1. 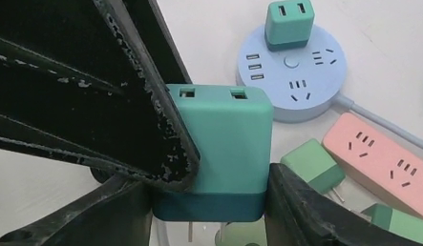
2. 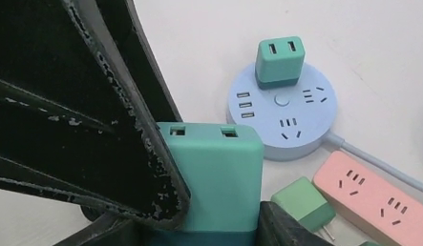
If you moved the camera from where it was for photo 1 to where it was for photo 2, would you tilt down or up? up
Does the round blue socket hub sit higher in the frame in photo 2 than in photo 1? no
